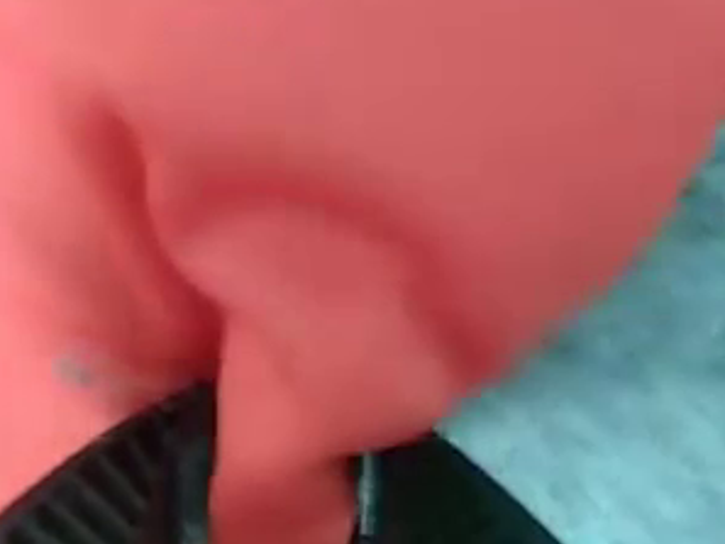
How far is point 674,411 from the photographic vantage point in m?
0.125

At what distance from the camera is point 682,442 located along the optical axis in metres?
0.126

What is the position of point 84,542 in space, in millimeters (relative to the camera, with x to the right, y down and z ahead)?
(-25, 25, 101)

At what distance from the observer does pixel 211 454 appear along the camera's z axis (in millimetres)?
124

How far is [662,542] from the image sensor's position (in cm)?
13.0

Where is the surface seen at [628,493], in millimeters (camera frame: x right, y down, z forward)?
(31, 26, 129)

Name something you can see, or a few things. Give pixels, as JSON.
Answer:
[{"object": "red shirt", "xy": [35, 71]}]

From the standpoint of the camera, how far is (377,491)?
0.378 feet

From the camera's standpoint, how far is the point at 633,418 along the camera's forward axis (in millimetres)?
126

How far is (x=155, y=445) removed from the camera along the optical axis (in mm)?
118

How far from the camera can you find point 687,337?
122 mm
